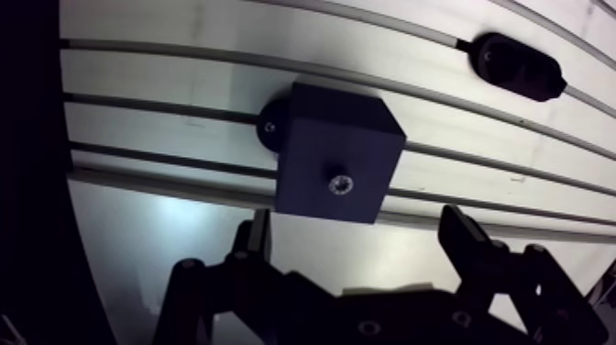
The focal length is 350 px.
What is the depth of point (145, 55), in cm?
25.0
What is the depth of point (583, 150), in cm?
30.4
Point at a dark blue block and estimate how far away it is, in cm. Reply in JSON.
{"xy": [345, 140], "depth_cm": 21.8}
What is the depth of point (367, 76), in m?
0.27
